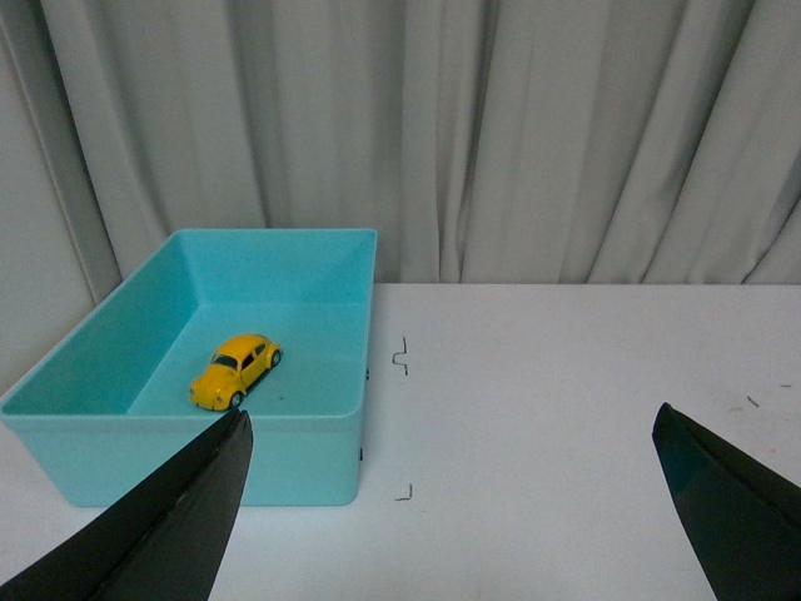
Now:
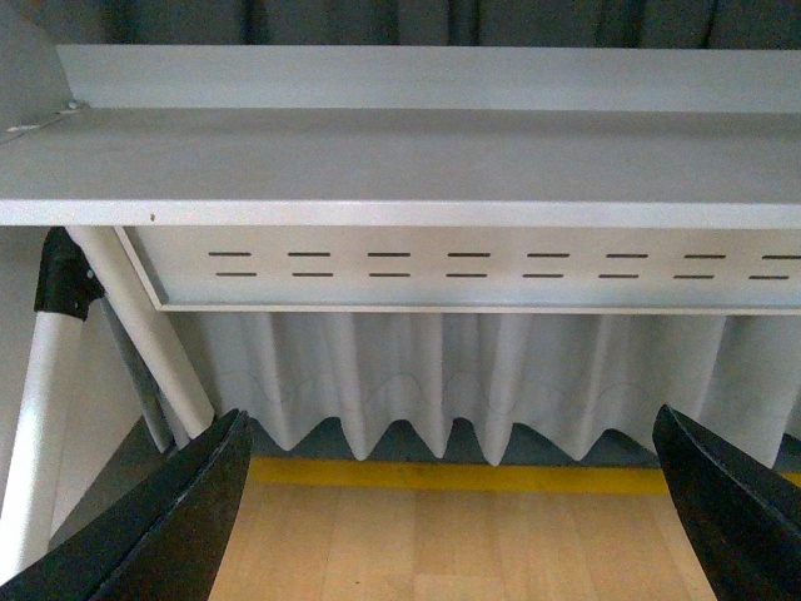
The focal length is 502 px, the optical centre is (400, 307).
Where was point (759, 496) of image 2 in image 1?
on the gripper
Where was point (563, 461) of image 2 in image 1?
hidden
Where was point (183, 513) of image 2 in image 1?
on the gripper
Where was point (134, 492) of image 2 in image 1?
on the gripper
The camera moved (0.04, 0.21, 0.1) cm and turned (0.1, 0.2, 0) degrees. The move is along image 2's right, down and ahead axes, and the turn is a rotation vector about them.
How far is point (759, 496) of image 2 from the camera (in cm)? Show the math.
Same point in image 1: it moves with the camera, so can't triangulate
Depth ~ 7.2 cm
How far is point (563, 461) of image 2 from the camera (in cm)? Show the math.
Same point in image 1: hidden, so can't triangulate
Depth ~ 81.0 cm
